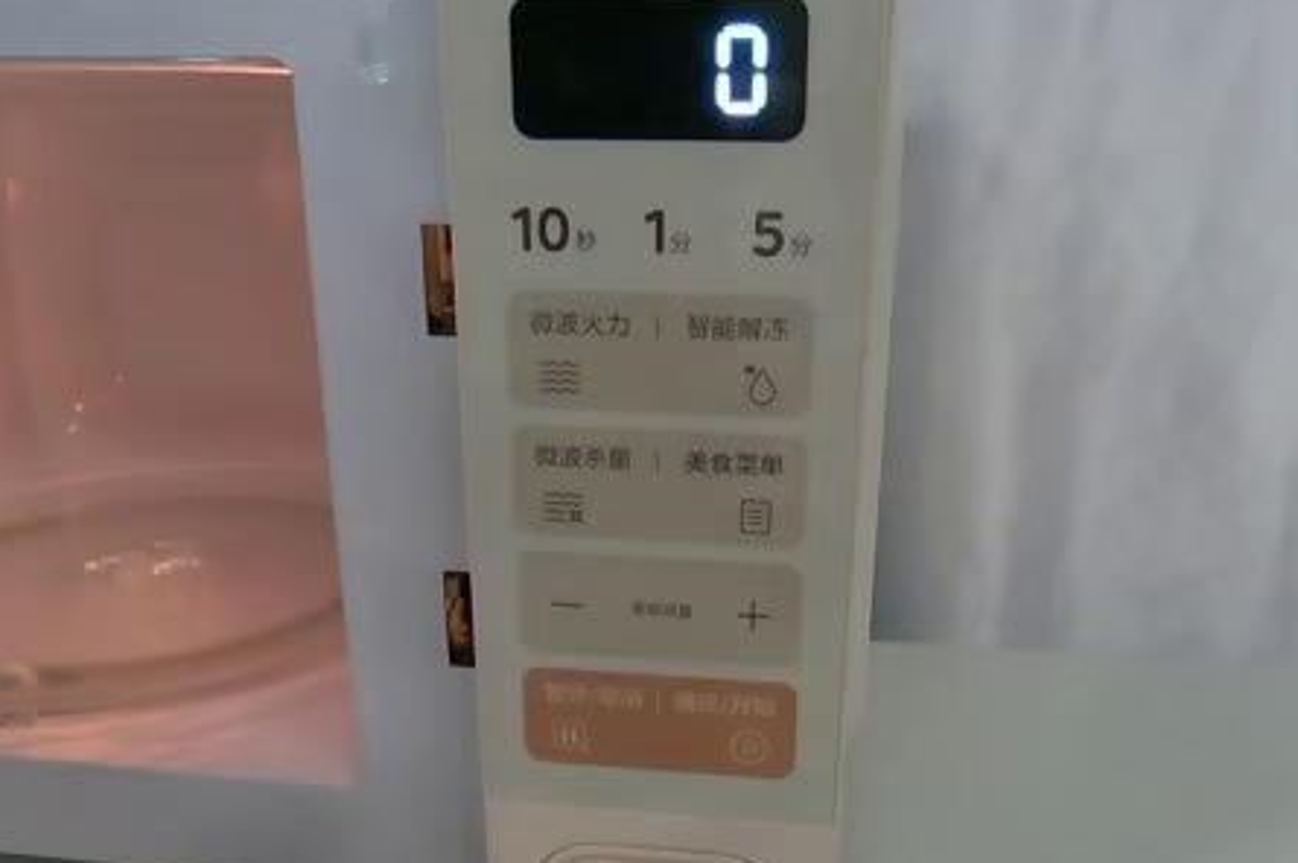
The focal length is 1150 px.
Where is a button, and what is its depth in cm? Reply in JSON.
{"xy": [628, 607], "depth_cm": 24.2}
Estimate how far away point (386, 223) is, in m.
0.22
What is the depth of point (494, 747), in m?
0.26
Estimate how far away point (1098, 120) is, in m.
0.50
